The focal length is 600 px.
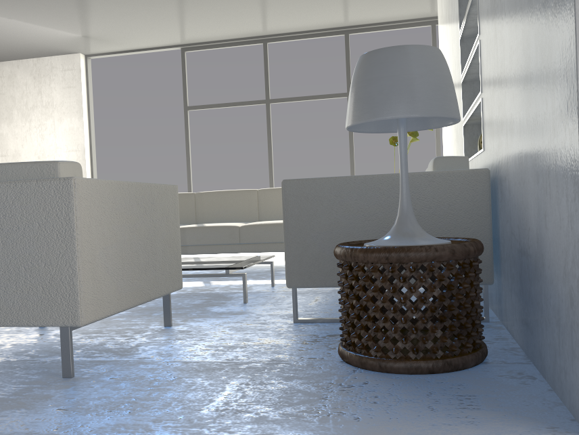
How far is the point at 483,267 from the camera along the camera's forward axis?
2272 millimetres

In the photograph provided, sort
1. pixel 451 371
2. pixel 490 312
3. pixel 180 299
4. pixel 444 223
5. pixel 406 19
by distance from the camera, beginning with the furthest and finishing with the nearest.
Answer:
pixel 406 19, pixel 180 299, pixel 490 312, pixel 444 223, pixel 451 371

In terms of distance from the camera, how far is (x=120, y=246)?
198 centimetres

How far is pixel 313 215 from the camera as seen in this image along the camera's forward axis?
7.85 feet

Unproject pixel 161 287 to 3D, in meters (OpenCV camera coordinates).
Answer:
(-0.49, 0.27, 2.29)

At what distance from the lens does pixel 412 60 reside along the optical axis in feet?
5.63

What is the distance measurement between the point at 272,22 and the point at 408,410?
579 centimetres

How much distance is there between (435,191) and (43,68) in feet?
21.5

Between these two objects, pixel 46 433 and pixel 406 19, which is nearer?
pixel 46 433

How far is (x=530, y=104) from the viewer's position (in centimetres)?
162

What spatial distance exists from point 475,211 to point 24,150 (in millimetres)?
6707

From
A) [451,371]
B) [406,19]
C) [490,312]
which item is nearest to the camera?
[451,371]

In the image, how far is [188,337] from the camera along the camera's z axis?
7.49ft

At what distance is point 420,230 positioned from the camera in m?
1.83

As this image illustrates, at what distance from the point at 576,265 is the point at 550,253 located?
234 millimetres

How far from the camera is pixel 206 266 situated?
3.13 metres

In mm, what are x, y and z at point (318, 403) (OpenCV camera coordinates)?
(69, 449, 1446)

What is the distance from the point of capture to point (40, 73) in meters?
7.47

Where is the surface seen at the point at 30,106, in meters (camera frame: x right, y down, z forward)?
(-3.26, -1.40, 7.51)

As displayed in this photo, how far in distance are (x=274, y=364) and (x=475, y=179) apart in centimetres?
105

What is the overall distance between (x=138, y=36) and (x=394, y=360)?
6020 millimetres

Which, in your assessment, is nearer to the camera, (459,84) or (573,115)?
(573,115)

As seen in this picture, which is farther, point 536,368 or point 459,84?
point 459,84
